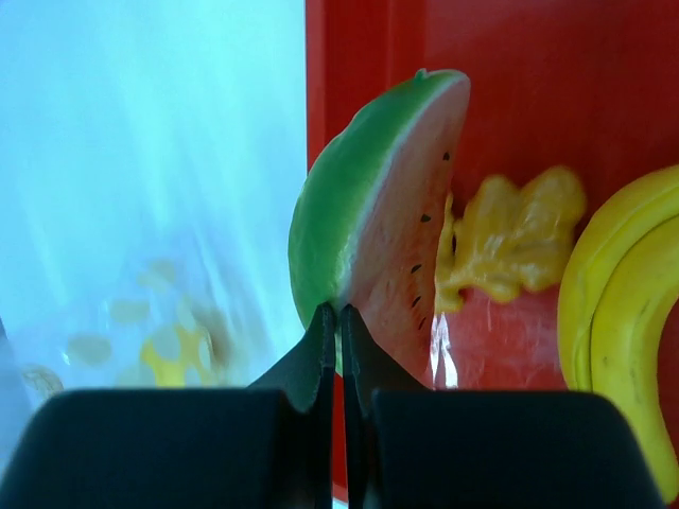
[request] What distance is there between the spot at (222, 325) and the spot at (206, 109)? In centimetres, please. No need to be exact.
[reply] 21 centimetres.
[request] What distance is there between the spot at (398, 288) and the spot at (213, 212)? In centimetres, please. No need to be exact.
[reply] 28 centimetres.
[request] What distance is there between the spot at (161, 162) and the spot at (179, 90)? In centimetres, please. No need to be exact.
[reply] 8 centimetres.
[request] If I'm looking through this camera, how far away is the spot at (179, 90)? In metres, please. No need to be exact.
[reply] 0.39 metres.
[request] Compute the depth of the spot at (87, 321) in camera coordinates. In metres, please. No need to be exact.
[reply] 0.57 metres.
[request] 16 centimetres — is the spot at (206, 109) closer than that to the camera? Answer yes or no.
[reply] No.
